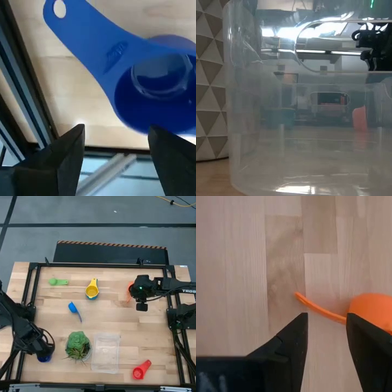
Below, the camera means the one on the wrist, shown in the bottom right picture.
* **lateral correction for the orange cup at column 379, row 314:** 2.4 inches right
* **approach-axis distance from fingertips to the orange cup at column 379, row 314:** 2.6 inches
